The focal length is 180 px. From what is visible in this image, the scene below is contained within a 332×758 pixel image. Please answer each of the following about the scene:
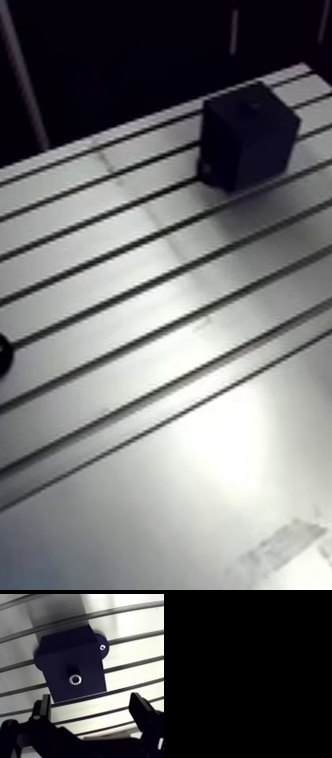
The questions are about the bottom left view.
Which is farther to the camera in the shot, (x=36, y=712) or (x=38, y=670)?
(x=38, y=670)

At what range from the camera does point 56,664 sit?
216 mm

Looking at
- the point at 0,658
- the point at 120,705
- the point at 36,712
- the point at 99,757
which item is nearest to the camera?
the point at 99,757

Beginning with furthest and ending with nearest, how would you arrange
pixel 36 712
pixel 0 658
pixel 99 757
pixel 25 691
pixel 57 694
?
pixel 25 691, pixel 0 658, pixel 57 694, pixel 36 712, pixel 99 757

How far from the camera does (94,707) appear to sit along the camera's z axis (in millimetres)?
355

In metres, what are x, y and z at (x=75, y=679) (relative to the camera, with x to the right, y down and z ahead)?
(-0.008, 0.004, 0.226)

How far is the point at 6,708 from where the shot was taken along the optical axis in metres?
0.333

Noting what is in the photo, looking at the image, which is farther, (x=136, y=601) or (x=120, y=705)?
(x=120, y=705)

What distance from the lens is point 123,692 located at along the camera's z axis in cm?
34.5

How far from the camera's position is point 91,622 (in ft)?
0.866

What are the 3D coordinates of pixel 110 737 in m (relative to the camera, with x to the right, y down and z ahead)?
(0.070, 0.143, 0.408)

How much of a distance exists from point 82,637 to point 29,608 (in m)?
0.088

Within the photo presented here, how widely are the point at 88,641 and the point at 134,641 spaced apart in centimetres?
11.1

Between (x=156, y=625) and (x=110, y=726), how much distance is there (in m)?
0.234

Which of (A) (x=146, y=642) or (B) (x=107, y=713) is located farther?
(B) (x=107, y=713)

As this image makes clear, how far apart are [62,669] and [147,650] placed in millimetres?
163

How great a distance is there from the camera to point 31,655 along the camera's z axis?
0.281m

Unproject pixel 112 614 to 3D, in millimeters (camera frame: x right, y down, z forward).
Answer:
(47, -92, 261)

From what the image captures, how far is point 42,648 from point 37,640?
0.169 feet

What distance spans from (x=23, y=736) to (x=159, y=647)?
0.271m

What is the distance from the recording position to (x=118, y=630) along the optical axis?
0.276 meters

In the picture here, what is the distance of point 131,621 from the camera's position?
0.270 metres

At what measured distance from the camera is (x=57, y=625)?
0.263 meters
